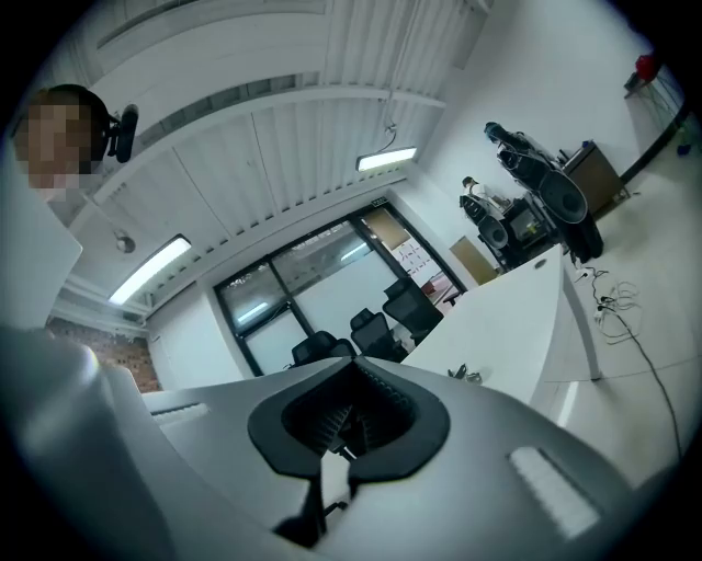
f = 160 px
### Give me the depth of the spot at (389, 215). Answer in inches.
The spot at (389, 215) sits about 115.8 in away.

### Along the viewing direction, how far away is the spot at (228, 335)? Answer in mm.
1680 mm or so.

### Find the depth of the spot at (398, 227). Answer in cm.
It's 286.5 cm away.

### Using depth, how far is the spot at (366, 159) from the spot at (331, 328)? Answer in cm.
About 214.5 cm.

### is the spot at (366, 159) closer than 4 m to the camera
yes

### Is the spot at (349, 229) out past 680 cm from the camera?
no

